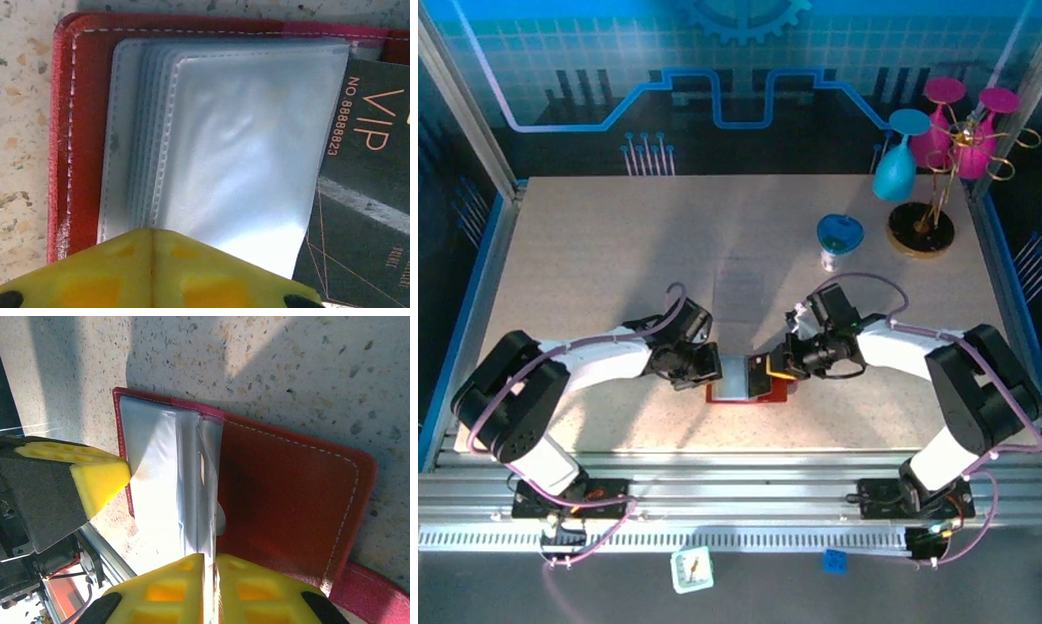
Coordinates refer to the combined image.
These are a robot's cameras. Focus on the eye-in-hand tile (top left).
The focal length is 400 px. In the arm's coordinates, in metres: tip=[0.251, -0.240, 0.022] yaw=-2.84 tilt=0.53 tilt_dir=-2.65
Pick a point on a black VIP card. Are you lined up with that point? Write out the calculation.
Black VIP card: pixel (394, 198)
Going straight down, the gripper lands at: (127, 220)
Offset right in the picture: about 0.075 m
Offset up in the picture: about -0.002 m
Picture right, in the arm's axes = (cos(yaw), sin(yaw)) = (cos(-2.84), sin(-2.84)) = (-0.955, -0.297)
Picture up, in the arm's axes = (-sin(yaw), cos(yaw)) = (0.297, -0.955)
Move = offset right * picture right + offset up * picture up = 0.075 * (-0.955, -0.297) + (-0.002) * (0.297, -0.955) = (-0.072, -0.020) m
New position = tip + move = (0.251, -0.240) + (-0.072, -0.020) = (0.179, -0.260) m
Distance to move = sqrt((-0.072)^2 + (-0.020)^2) = 0.075 m
Lined up (within 0.02 m)? 0.075 >= 0.02, so no
